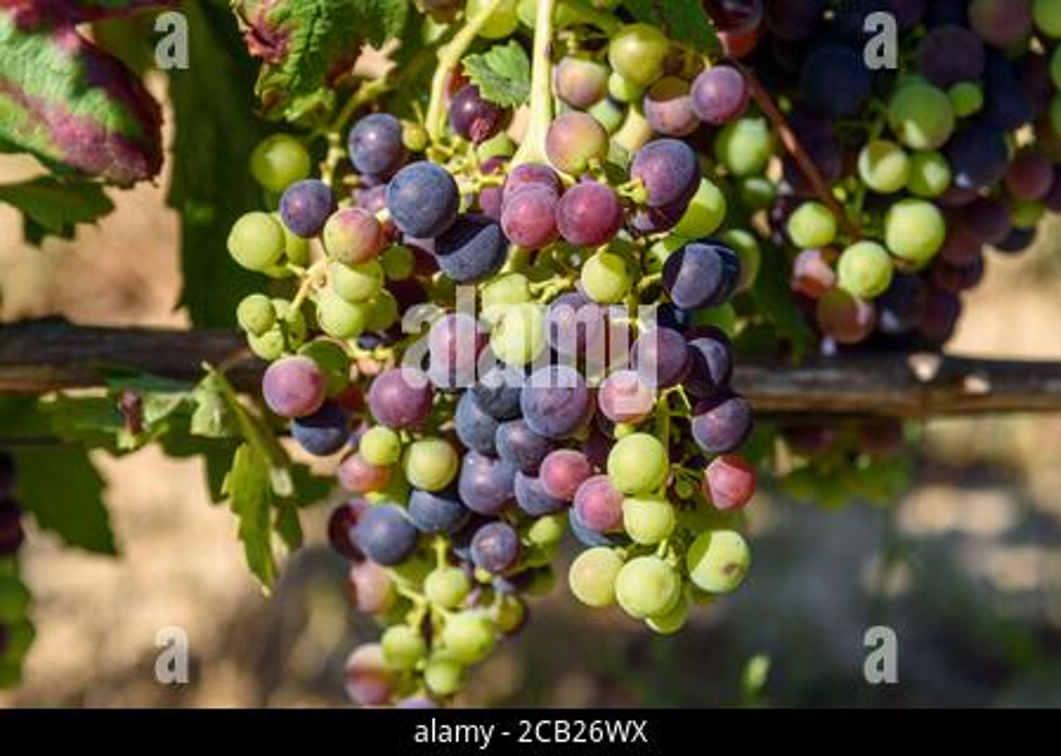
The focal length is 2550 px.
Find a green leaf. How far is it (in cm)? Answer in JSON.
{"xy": [254, 509], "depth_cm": 56.7}
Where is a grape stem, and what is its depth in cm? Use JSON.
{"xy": [797, 152], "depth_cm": 57.6}
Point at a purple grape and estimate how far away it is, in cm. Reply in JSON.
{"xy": [424, 199], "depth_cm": 49.3}
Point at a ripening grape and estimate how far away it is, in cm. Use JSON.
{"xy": [719, 561], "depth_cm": 50.9}
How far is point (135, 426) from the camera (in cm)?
56.9
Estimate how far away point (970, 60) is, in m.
0.581
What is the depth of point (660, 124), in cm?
55.1
